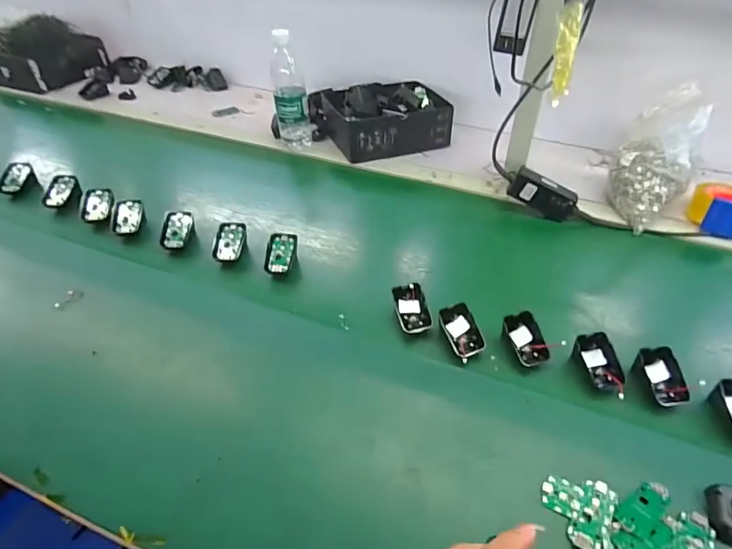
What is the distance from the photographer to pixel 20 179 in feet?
2.844

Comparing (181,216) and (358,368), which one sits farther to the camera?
(181,216)

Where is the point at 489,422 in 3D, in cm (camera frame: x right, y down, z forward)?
(14.1, 16.9, 47.7)

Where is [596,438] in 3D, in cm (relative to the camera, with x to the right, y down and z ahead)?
(25.6, 18.1, 45.7)

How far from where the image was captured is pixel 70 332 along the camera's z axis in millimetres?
597

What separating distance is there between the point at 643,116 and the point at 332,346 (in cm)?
74.3

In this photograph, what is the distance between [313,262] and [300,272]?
2.7 cm

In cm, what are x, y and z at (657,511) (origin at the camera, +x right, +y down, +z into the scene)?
(28.4, 23.1, 39.7)

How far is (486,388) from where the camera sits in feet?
1.687

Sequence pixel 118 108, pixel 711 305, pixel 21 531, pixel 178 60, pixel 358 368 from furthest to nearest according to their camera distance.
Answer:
pixel 178 60, pixel 118 108, pixel 711 305, pixel 21 531, pixel 358 368

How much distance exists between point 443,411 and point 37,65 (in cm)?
136.3

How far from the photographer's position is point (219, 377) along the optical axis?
0.535 meters

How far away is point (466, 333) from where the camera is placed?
55.5 cm

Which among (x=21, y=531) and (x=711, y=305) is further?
(x=711, y=305)

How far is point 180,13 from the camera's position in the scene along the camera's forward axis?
1.220 m

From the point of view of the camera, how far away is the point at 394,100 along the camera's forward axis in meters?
0.935

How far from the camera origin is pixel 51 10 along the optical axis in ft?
4.377

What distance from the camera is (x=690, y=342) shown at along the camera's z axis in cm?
76.0

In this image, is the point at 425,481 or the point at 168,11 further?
the point at 168,11

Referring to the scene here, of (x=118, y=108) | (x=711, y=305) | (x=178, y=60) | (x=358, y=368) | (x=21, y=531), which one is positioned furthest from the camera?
(x=178, y=60)

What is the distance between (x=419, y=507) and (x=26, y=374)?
0.488 meters

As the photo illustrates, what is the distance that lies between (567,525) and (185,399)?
430 millimetres

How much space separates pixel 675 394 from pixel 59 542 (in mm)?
837
